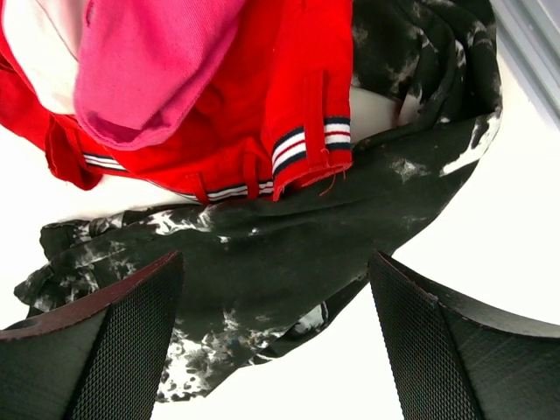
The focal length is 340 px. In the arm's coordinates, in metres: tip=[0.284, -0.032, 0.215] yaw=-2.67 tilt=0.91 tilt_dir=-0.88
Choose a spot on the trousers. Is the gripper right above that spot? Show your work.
Trousers: at (289, 262)
Spot straight below the gripper: (321, 238)
Gap right in the picture: about -0.029 m
Gap up in the picture: about -0.022 m
Picture right, in the arm's axes = (cos(yaw), sin(yaw)) = (cos(-2.67), sin(-2.67)) = (-0.891, -0.454)
Picture up, in the arm's axes = (-sin(yaw), cos(yaw)) = (0.454, -0.891)
Move = gap right * picture right + gap up * picture up = -0.029 * (-0.891, -0.454) + (-0.022) * (0.454, -0.891) = (0.016, 0.033) m
Target = tip + move = (0.284, -0.032) + (0.016, 0.033) = (0.300, 0.001) m
Length of the move = sqrt(0.016^2 + 0.033^2) = 0.037 m
Lined up (within 0.02 m)? 0.037 >= 0.02, so no
